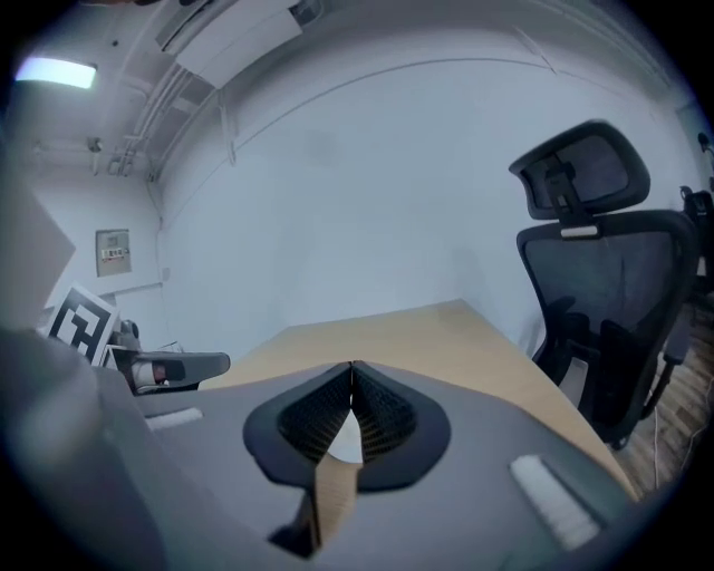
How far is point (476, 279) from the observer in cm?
67.2

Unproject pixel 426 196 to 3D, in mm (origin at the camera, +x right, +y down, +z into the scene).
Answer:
(312, -380, 677)

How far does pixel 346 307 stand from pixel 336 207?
1.642 feet

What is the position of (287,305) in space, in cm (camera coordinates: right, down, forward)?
(-41.1, 13.7, 95.2)

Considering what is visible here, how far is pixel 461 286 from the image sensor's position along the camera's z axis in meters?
0.695

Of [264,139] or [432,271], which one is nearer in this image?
[432,271]

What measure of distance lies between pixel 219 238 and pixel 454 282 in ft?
5.108

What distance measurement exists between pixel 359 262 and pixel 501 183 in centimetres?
78.2

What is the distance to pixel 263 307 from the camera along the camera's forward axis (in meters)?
1.009

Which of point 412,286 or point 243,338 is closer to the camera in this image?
point 412,286

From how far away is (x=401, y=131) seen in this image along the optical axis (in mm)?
644

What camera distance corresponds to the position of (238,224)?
38.37 inches

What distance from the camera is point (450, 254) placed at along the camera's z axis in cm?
69.0

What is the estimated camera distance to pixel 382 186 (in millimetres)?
718

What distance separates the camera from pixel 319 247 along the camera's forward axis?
84.3 centimetres

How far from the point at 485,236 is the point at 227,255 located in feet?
5.157

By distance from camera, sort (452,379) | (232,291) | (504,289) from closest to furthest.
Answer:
(452,379)
(504,289)
(232,291)

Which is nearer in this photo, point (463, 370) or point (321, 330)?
point (463, 370)

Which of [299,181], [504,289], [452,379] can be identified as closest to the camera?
[452,379]

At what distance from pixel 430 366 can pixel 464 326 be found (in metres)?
0.215

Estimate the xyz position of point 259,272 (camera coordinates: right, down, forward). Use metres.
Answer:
(-0.612, -0.058, 0.976)

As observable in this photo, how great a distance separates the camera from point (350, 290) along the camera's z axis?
2.739ft

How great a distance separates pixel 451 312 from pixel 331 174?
2.757 feet
